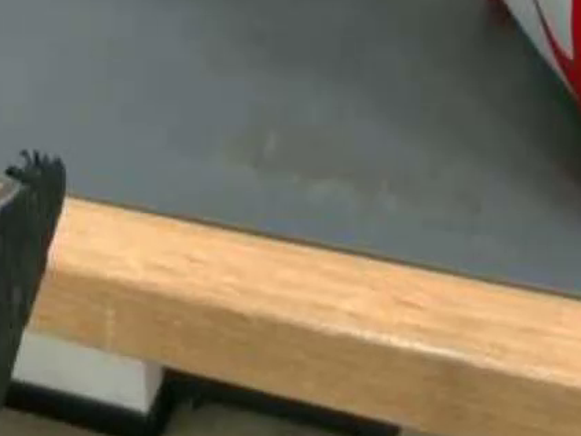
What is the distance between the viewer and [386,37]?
376mm

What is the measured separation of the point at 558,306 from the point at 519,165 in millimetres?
74

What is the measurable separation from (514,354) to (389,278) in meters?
0.042

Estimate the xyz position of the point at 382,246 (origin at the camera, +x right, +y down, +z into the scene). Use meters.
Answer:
(0.031, 0.007, 0.225)

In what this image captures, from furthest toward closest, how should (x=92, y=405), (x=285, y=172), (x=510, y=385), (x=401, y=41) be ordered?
(x=92, y=405) > (x=401, y=41) > (x=285, y=172) > (x=510, y=385)

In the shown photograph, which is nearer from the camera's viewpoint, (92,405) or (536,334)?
(536,334)

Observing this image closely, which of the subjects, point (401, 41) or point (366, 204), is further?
point (401, 41)

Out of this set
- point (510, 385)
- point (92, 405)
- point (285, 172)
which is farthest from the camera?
point (92, 405)

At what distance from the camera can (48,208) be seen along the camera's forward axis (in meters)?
0.131

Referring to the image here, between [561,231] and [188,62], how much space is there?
0.191m

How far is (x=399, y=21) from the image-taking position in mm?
397

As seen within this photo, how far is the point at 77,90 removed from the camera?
1.022 feet

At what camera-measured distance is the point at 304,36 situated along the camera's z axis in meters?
0.372

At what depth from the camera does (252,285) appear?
0.690ft

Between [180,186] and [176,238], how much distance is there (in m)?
0.027

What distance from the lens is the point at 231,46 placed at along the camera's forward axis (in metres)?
0.358

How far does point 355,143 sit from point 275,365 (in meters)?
0.099

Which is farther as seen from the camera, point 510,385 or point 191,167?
point 191,167

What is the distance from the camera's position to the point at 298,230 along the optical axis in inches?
9.14

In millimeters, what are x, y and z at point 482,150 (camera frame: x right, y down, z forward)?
(80, -21, 277)

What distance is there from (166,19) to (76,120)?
0.112 metres

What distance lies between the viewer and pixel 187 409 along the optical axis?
133.0 cm

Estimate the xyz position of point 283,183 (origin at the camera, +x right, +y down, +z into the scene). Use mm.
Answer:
(-2, -10, 254)
